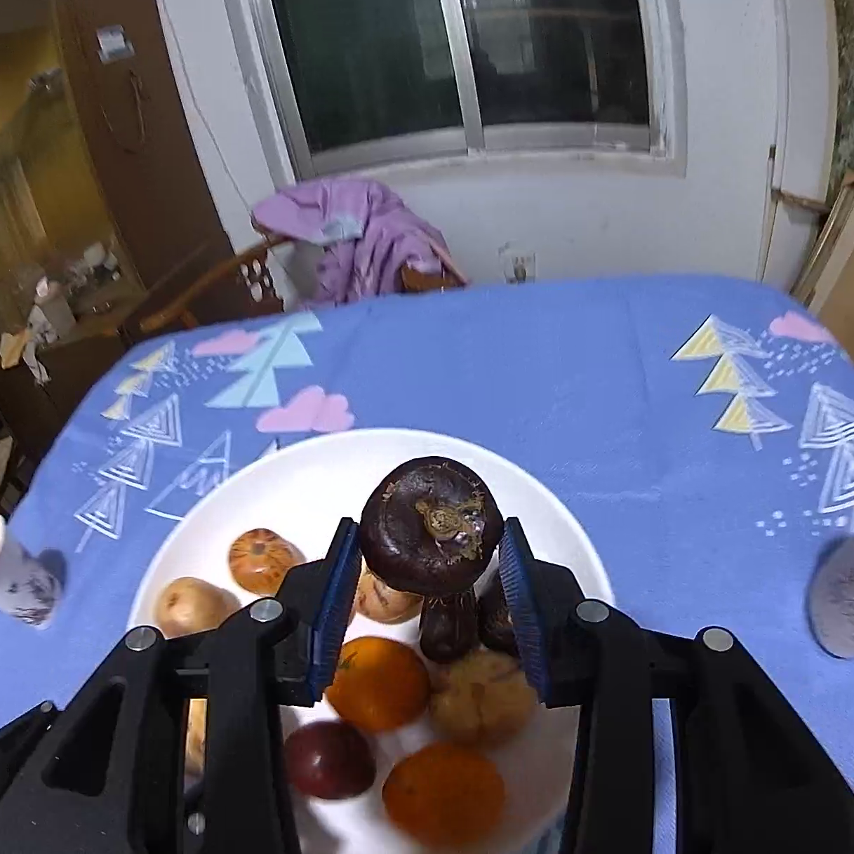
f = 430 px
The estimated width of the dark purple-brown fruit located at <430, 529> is 4 centimetres.
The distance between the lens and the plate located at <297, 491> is 26 centimetres.
